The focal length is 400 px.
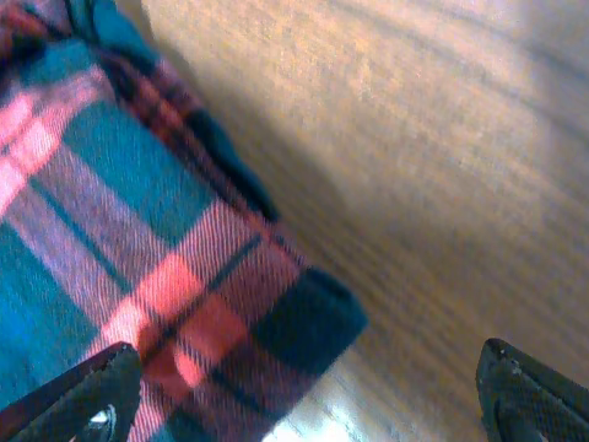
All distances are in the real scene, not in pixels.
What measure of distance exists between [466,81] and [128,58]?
0.123 m

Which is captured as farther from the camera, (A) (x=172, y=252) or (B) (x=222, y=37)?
(B) (x=222, y=37)

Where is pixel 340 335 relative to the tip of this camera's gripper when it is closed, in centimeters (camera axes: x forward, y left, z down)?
(1.2, -1.2, -0.3)

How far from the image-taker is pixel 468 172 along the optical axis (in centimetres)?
11.9

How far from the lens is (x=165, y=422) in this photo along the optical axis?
0.104 metres

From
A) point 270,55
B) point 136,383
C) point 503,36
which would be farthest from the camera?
point 270,55

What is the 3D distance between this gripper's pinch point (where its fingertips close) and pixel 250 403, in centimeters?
2.1

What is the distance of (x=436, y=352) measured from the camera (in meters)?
0.113

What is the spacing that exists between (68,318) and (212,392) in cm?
5.0

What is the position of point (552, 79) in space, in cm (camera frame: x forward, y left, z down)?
(11.6, -7.7, -4.2)

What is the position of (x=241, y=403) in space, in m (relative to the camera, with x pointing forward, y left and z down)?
(0.105, 0.014, 0.048)

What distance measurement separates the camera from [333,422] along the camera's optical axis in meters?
0.117

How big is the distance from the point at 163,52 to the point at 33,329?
0.112 m

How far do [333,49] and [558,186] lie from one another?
8.4 cm

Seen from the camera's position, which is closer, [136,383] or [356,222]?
[136,383]

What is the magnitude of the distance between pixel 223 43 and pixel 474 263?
0.119 m

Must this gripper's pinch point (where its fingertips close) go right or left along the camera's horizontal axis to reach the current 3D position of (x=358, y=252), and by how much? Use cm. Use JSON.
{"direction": "right", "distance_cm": 2.0}

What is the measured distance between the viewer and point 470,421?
0.107 m

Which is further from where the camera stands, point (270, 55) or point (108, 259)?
point (270, 55)

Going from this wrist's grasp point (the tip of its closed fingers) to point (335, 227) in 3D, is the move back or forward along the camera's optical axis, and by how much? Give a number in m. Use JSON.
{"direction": "forward", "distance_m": 0.032}

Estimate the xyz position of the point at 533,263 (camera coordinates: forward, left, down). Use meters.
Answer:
(0.109, -0.067, 0.012)

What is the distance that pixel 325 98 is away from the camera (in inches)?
5.38

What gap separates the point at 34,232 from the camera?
0.127m

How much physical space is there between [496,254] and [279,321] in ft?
0.211

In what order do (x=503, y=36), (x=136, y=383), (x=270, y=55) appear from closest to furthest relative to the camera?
(x=136, y=383) < (x=503, y=36) < (x=270, y=55)

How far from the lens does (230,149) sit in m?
0.142

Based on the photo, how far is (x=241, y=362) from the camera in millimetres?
105
